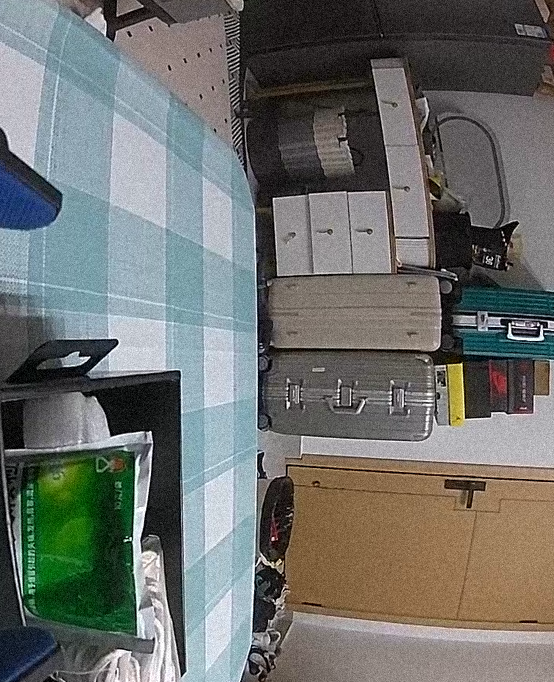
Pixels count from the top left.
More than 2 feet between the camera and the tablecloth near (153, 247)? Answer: No.
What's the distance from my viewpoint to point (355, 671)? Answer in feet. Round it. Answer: Depth: 6 feet.
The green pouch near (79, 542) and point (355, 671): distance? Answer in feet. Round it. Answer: Best guess: 8 feet.
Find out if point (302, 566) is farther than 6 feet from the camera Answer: Yes.
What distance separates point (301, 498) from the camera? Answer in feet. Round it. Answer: It's about 8 feet away.
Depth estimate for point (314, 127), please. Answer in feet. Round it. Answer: It's 6 feet away.
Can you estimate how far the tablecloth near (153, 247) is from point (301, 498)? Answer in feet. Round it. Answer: It comes to 7 feet.
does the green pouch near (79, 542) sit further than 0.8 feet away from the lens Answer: No.
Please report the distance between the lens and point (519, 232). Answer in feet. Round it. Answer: 6 feet.
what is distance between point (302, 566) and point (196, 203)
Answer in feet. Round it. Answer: ~8 feet
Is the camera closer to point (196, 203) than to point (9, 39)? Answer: No.
